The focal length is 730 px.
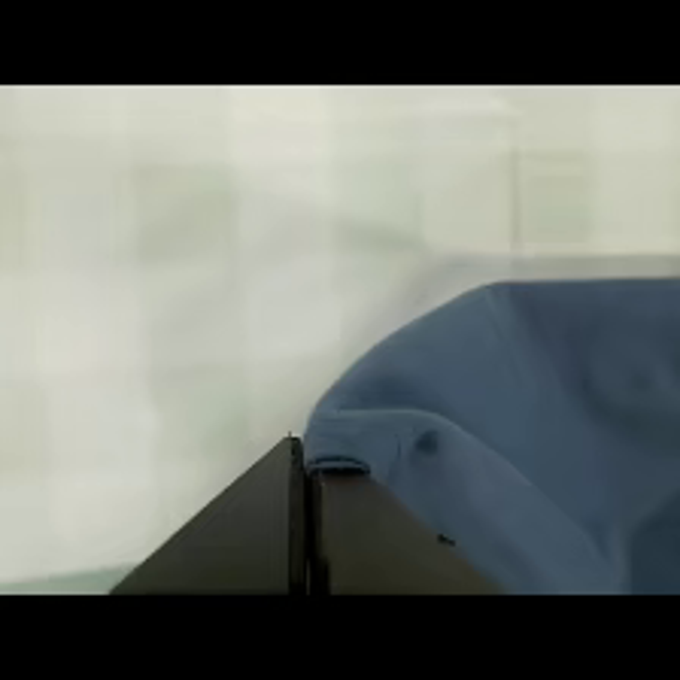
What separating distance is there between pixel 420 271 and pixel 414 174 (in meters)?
0.04

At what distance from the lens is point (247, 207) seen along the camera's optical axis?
29.0 cm

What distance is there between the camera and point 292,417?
0.30 meters

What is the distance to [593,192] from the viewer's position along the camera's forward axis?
319 mm

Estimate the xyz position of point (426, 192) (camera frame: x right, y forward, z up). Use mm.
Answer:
(46, 304, 66)

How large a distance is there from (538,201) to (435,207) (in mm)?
47

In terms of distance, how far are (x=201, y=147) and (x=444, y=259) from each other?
11.0 centimetres

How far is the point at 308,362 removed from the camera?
300 millimetres

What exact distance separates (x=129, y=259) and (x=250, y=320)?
2.08 inches

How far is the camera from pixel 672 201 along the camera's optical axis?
0.33 m

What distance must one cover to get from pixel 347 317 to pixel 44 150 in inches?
5.25

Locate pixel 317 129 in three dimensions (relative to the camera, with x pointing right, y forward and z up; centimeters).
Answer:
(0.0, 29.3, 9.0)

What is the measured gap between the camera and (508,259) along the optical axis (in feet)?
1.03

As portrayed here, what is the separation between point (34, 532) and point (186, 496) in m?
0.06

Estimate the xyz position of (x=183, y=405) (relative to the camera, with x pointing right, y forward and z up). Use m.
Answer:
(-0.053, 0.292, -0.021)

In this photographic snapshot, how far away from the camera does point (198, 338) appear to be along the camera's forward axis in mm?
291

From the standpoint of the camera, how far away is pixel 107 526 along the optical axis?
29.0 centimetres

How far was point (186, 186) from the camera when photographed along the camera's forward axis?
284 mm
